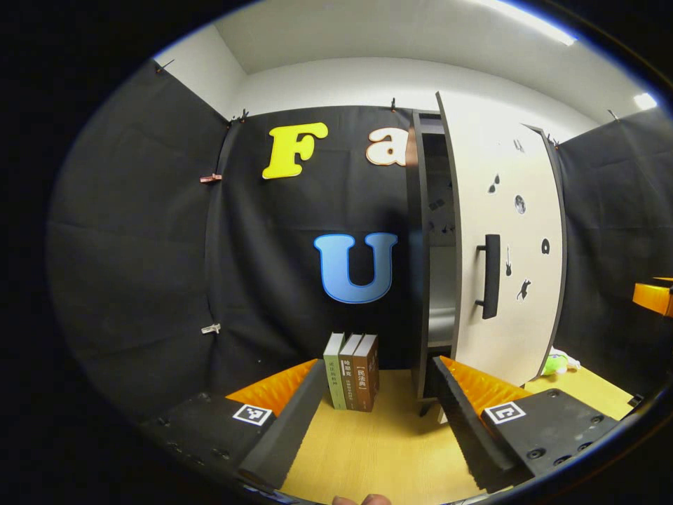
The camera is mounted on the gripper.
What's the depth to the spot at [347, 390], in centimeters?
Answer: 54.8 cm.
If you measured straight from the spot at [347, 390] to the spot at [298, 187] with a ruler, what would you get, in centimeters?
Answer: 86.0 cm.
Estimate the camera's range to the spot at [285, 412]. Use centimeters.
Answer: 7.9 cm.
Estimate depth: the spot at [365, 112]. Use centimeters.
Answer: 88.1 cm.
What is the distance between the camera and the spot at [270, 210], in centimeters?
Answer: 89.7 cm.
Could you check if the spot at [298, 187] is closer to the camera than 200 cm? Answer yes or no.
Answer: Yes.
